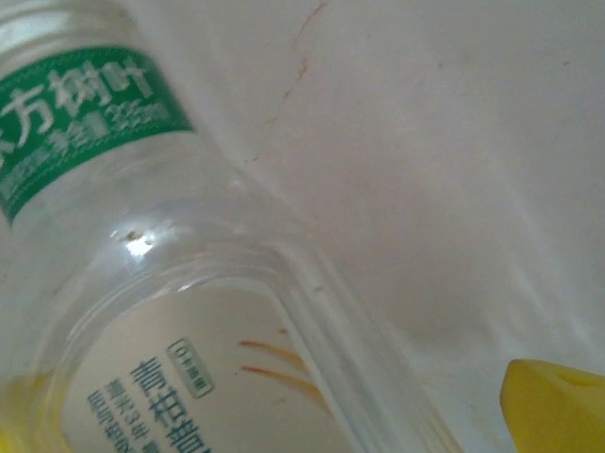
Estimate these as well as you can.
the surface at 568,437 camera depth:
74 millimetres
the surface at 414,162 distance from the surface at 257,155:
47 millimetres
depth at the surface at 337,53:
126 millimetres
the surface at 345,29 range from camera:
128 millimetres
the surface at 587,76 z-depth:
139 millimetres
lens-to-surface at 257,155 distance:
120 millimetres
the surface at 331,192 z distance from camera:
122 millimetres
